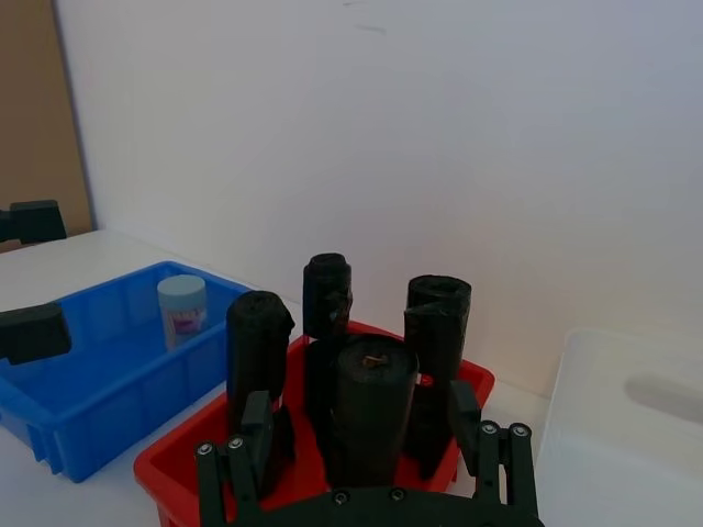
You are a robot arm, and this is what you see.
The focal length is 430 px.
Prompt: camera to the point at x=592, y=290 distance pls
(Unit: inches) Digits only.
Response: 16.1

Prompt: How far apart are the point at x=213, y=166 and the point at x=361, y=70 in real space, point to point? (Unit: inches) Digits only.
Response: 10.7

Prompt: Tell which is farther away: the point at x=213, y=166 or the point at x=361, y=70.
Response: point at x=213, y=166

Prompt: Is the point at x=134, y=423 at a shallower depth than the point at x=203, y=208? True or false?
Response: true

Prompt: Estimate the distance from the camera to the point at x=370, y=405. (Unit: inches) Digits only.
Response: 8.7

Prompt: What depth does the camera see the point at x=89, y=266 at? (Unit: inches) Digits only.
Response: 26.8

